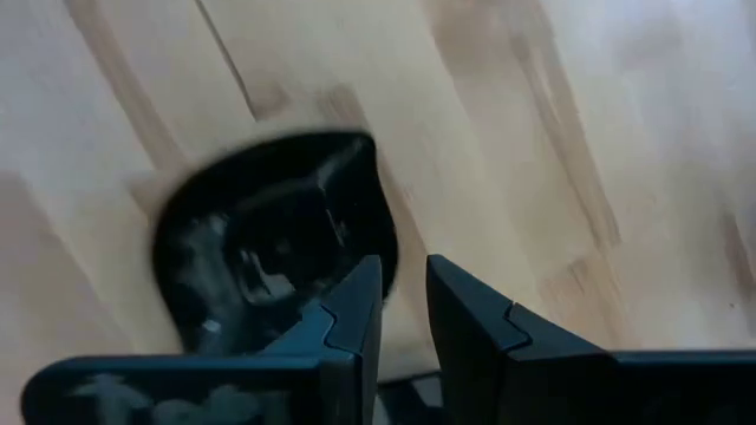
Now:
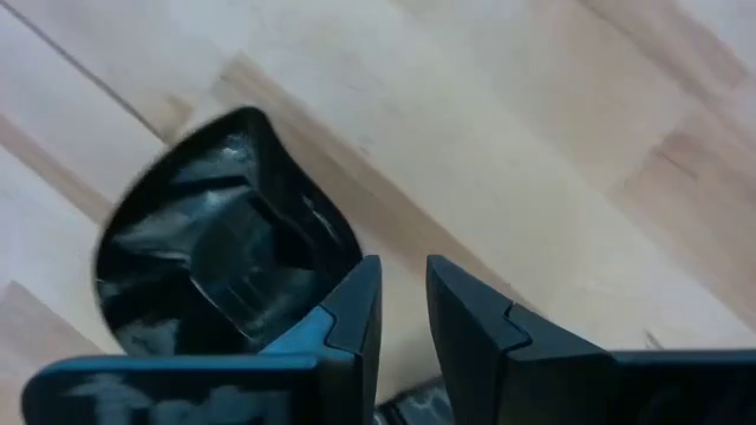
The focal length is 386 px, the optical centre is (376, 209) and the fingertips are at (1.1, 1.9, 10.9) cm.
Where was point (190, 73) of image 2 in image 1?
[300, 77]
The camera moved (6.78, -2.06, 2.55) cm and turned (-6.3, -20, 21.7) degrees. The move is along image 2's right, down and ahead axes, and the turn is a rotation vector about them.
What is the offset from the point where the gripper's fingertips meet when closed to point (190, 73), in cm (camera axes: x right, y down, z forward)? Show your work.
In image 1: (300, 77)
Lens distortion: small
Without the rotation = (300, 77) rotated by (6.3, 20, -21.7) degrees = (380, 46)
Parallax in x = 380 - 190 = 190 px
Pixels from centre = 380 - 376 = 4 px
Depth = (focal length * move right - pixels from centre * move ahead) / parallax = (386 * 6.78 - 4 * 2.55) / 190 = (2617.08 - 10.2) / 190 = 2606.88 / 190 = 13.7 cm
Right of the camera = (x - centre x) * depth / focal length = (190 - 376) * 13.7 / 386 = -6.6 cm
Down from the camera = (y - centre y) * depth / focal length = (73 - 209) * 13.7 / 386 = -4.8 cm
Offset = (right, down, depth) - fingertips = (-6.6, -4.8, 13.7) - (1.1, 1.9, 10.9) = (-7.7, -6.7, 2.8) cm
Is that point where the fingertips would close? no
